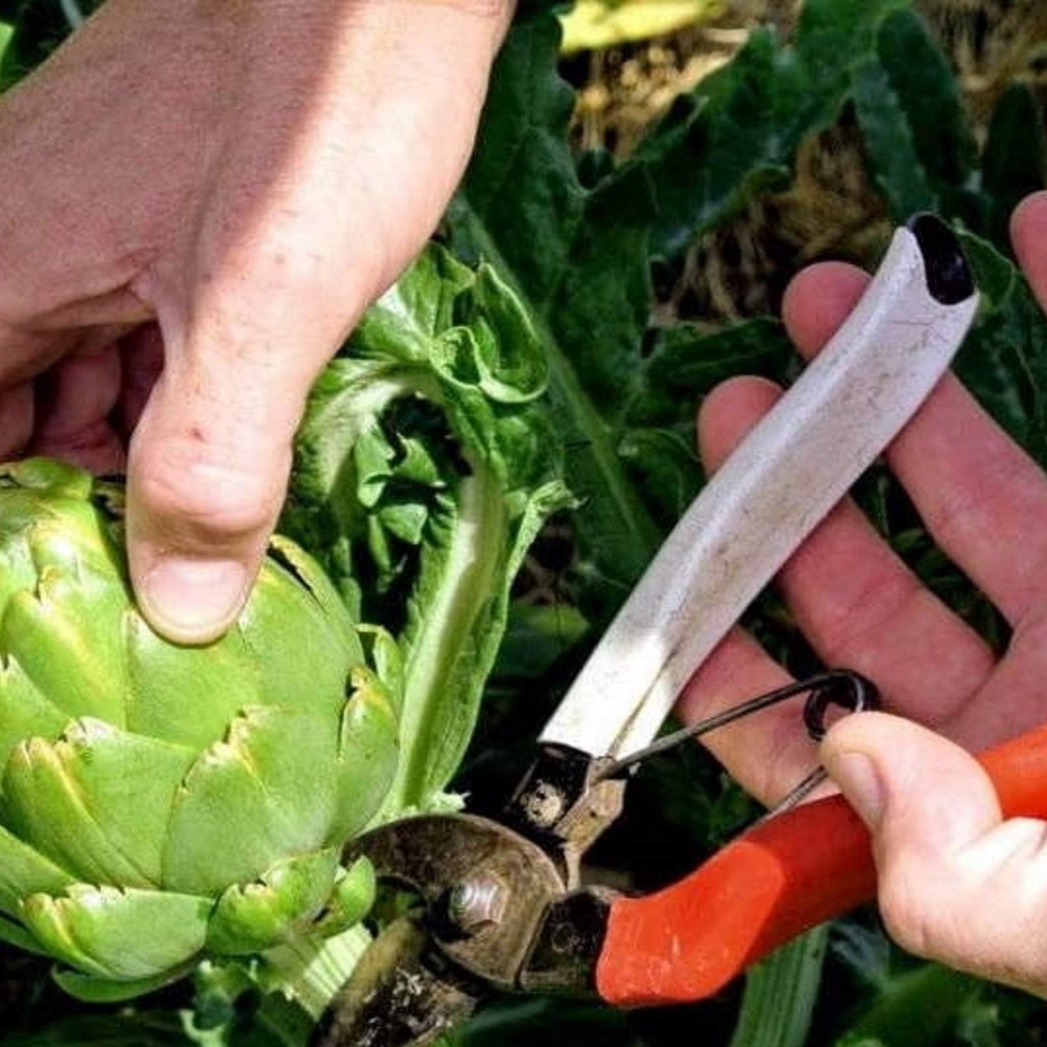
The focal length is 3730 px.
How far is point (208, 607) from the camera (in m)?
0.56
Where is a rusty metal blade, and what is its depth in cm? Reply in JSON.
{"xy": [380, 1020], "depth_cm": 61.0}
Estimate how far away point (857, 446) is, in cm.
64.6
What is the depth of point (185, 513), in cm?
55.1
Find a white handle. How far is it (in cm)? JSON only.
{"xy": [773, 493], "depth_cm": 63.9}
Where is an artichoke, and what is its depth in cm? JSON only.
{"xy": [136, 739], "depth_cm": 55.9}
